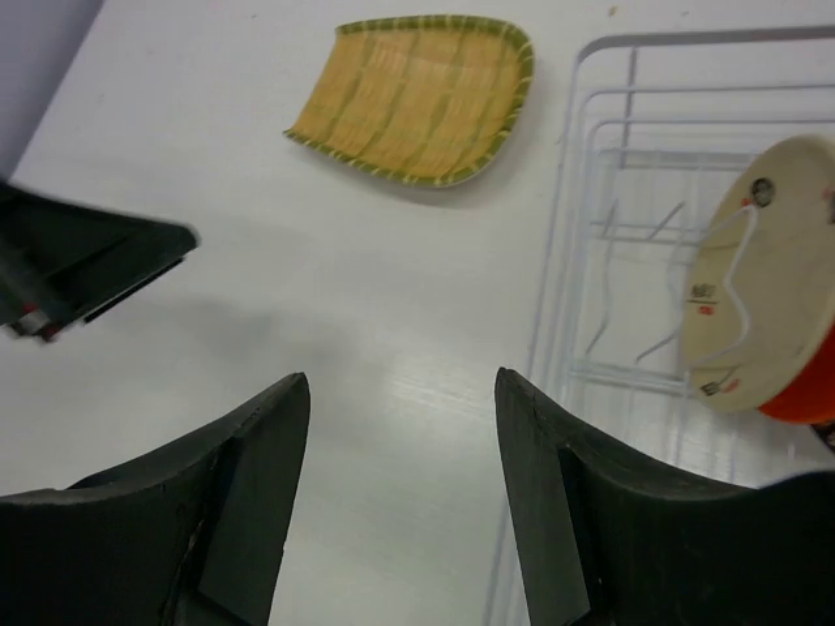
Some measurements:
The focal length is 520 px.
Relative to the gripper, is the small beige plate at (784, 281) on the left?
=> No.
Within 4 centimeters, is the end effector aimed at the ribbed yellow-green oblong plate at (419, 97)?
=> No.
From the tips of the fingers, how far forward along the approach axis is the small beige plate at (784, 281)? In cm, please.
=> 8.9 centimeters.
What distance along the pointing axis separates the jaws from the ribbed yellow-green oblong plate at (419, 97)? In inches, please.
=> 14.6 inches.
